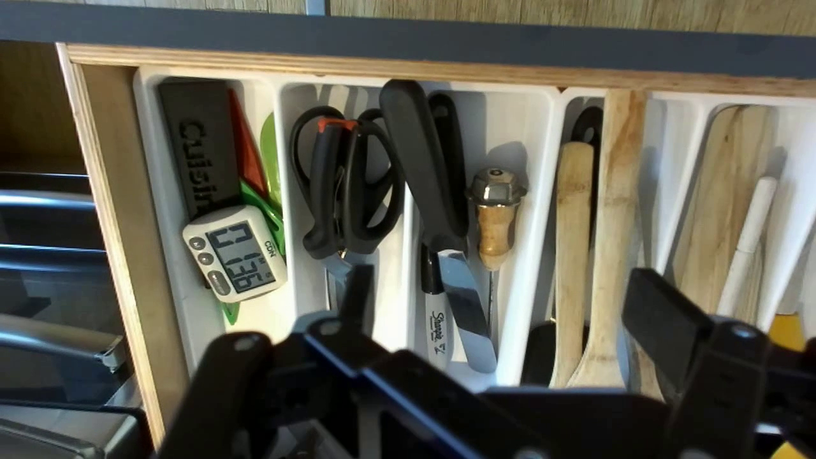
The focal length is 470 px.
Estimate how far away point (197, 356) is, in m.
0.41
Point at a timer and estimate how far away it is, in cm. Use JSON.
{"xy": [236, 251], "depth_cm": 37.7}
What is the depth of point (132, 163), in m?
0.32
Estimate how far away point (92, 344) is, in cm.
44.6
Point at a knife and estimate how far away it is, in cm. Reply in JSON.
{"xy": [411, 160], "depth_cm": 30.2}
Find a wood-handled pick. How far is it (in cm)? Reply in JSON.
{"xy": [496, 224], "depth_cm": 35.0}
